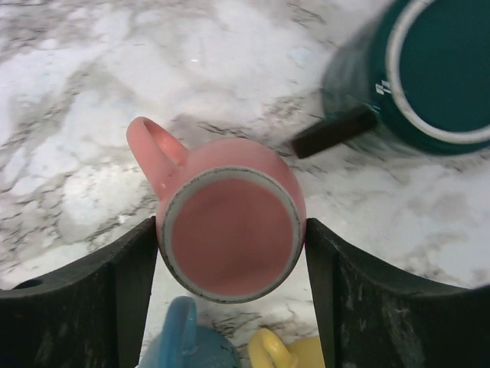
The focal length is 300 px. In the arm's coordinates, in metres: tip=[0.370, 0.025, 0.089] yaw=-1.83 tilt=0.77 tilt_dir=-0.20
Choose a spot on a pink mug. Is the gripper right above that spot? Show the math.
Pink mug: at (232, 211)
Where the gripper would land: (235, 225)
Gap right in the picture: about 0.002 m
Gap up in the picture: about 0.013 m
Picture right, in the arm's axes = (cos(yaw), sin(yaw)) = (cos(-1.83), sin(-1.83)) = (-0.256, -0.967)
Picture up, in the arm's axes = (-sin(yaw), cos(yaw)) = (0.967, -0.256)
Move = gap right * picture right + gap up * picture up = 0.002 * (-0.256, -0.967) + 0.013 * (0.967, -0.256) = (0.012, -0.005) m
Goal = tip + move = (0.370, 0.025) + (0.012, -0.005) = (0.382, 0.020) m
Length of the move = sqrt(0.012^2 + (-0.005)^2) = 0.013 m
Lined up (within 0.02 m)? 0.013 < 0.02, so yes
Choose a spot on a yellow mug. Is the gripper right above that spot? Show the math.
Yellow mug: at (303, 353)
Where the gripper would land: (235, 225)
Gap right in the picture: about 0.043 m
Gap up in the picture: about -0.114 m
Picture right, in the arm's axes = (cos(yaw), sin(yaw)) = (cos(-1.83), sin(-1.83)) = (-0.256, -0.967)
Picture up, in the arm's axes = (-sin(yaw), cos(yaw)) = (0.967, -0.256)
Move = gap right * picture right + gap up * picture up = 0.043 * (-0.256, -0.967) + (-0.114) * (0.967, -0.256) = (-0.121, -0.012) m
Goal = tip + move = (0.370, 0.025) + (-0.121, -0.012) = (0.249, 0.013) m
Length of the move = sqrt((-0.121)^2 + (-0.012)^2) = 0.122 m
Lined up (within 0.02 m)? 0.122 >= 0.02, so no
